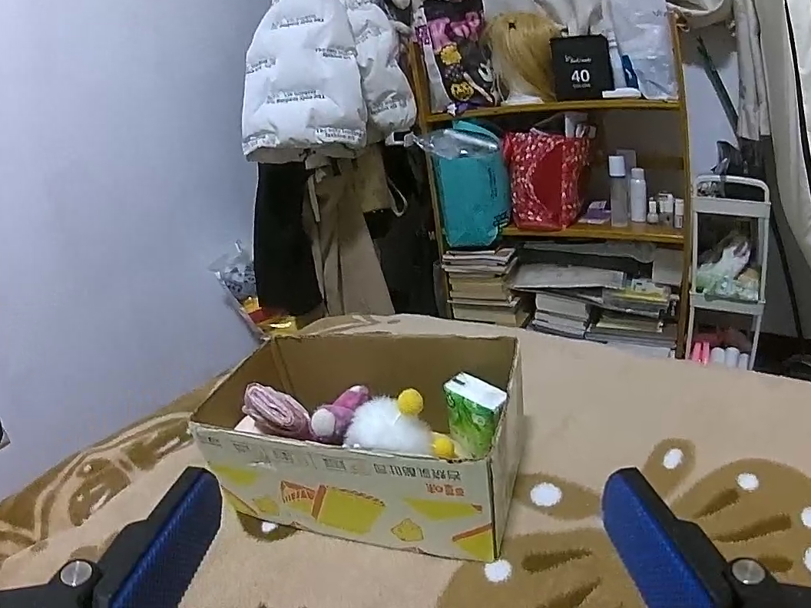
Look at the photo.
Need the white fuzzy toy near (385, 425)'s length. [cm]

5 cm

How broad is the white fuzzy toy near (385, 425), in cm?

3 cm

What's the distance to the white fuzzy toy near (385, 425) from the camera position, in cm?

29 cm

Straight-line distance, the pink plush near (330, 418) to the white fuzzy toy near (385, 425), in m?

0.08 m

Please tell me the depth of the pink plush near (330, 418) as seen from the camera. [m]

0.36 m

